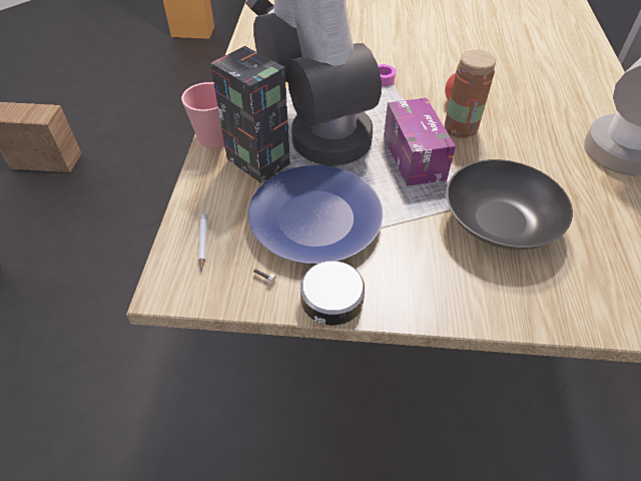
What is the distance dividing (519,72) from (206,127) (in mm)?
647

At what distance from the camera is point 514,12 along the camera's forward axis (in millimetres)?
1238

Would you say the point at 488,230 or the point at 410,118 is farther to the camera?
the point at 410,118

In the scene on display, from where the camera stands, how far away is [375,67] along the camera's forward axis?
2.638 ft

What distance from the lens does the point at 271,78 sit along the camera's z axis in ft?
2.419

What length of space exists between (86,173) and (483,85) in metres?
1.876

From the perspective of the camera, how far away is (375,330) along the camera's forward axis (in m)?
0.677

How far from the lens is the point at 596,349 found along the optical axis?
66.2 cm

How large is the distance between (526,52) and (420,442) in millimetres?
1064

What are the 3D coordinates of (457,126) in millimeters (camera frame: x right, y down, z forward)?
(238, -198, 912)

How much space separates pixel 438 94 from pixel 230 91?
1.477ft

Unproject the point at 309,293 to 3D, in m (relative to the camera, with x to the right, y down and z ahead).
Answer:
(-0.014, 0.068, 0.672)

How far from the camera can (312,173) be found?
0.846 meters

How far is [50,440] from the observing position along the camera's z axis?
150.3 cm

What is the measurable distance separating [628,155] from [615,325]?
32.0 cm

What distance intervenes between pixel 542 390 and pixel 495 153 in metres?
1.002

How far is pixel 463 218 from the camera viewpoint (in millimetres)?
786

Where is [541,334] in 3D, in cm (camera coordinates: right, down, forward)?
(28.5, 12.1, 67.4)

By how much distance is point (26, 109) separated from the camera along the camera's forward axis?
82.73 inches

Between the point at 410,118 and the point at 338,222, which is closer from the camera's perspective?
the point at 338,222
